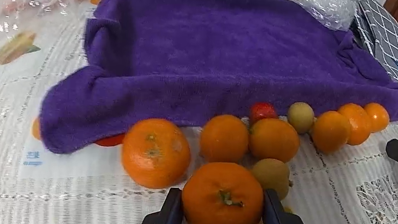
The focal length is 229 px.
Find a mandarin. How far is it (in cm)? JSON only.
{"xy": [222, 204], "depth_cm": 9.8}
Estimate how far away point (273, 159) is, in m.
0.14
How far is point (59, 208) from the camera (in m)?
0.11
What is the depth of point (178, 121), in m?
0.16
